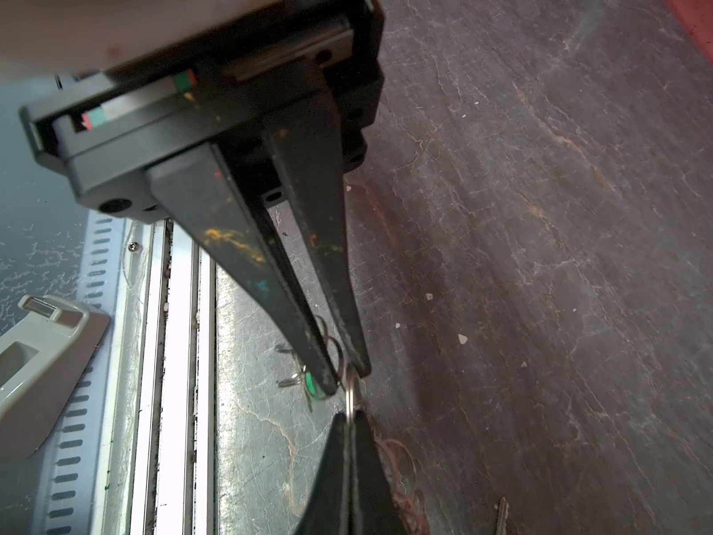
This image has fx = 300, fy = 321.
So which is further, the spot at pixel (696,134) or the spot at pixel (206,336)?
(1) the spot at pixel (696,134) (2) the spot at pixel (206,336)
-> (1)
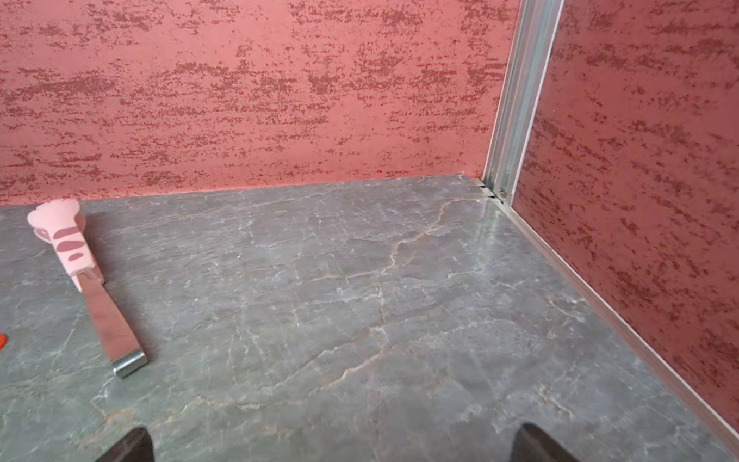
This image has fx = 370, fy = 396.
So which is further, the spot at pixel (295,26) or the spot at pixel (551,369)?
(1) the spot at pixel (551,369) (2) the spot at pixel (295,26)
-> (2)
